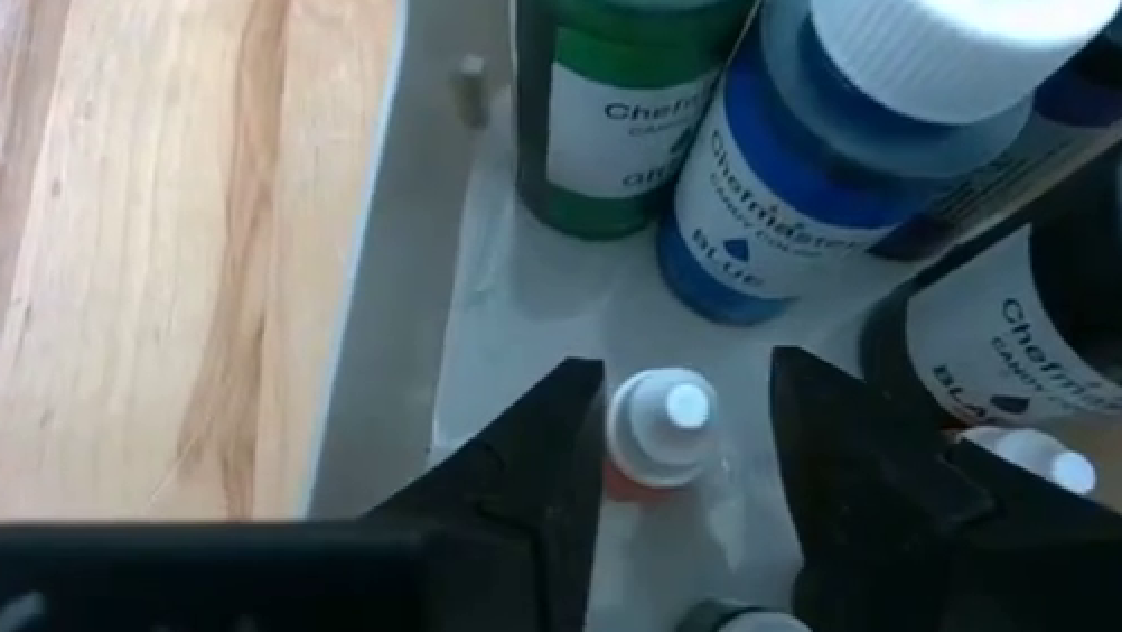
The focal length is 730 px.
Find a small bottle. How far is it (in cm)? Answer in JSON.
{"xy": [657, 431], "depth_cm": 10.7}
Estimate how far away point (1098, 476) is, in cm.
13.5
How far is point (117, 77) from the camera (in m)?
0.16
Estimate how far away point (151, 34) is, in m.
0.16
